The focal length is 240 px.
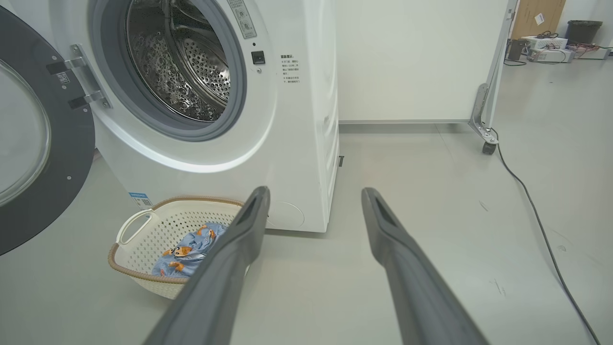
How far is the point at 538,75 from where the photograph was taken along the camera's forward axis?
169.4 centimetres

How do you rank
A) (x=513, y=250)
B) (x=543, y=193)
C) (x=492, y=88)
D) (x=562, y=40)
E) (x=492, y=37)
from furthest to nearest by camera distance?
(x=562, y=40) → (x=492, y=88) → (x=492, y=37) → (x=543, y=193) → (x=513, y=250)

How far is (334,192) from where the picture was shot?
2.711 ft

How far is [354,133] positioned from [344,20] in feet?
1.57

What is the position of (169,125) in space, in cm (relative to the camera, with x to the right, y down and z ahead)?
(-31.3, -14.9, 53.9)

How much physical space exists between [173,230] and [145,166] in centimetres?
18.5

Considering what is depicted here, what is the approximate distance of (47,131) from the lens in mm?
428

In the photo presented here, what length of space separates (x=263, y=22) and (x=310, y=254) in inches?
20.27

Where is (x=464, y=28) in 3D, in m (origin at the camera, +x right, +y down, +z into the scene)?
(0.564, -0.571, 0.805)

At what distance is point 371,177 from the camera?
87.5 centimetres

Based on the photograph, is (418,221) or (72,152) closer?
(72,152)

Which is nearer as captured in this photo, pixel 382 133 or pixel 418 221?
pixel 418 221

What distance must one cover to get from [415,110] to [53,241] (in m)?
1.46

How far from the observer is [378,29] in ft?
2.81

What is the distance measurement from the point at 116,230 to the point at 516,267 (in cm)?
116.4

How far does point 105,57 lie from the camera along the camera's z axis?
0.46 meters

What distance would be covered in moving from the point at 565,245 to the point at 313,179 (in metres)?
0.66

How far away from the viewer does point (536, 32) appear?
2.13m

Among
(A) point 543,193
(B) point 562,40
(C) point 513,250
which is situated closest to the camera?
(C) point 513,250

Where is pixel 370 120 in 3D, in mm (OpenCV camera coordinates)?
(297, -314, 1071)

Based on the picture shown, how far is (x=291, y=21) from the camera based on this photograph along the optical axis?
1.173ft

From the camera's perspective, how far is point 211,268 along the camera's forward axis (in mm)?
70

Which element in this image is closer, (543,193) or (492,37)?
(543,193)
